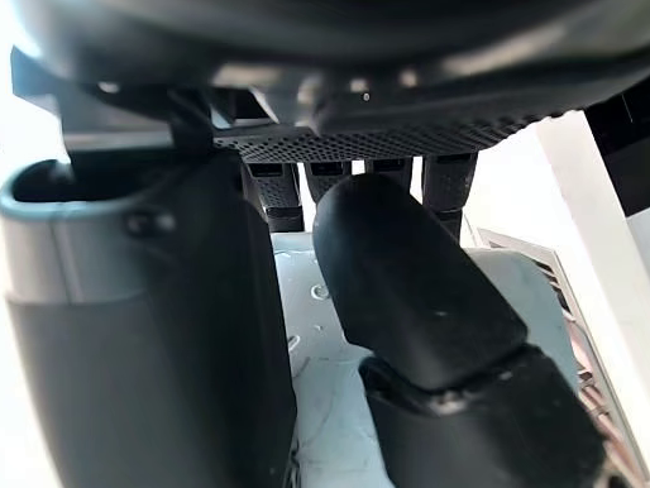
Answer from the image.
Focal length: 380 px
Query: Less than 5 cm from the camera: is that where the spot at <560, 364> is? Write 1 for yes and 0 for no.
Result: 0
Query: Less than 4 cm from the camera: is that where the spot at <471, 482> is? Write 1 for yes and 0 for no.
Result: 0
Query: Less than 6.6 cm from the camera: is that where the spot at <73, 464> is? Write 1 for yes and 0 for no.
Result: 1
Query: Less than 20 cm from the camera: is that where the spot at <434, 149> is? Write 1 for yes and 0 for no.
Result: 1
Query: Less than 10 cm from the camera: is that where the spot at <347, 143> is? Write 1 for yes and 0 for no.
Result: 1
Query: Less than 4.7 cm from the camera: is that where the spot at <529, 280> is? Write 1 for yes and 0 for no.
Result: 0
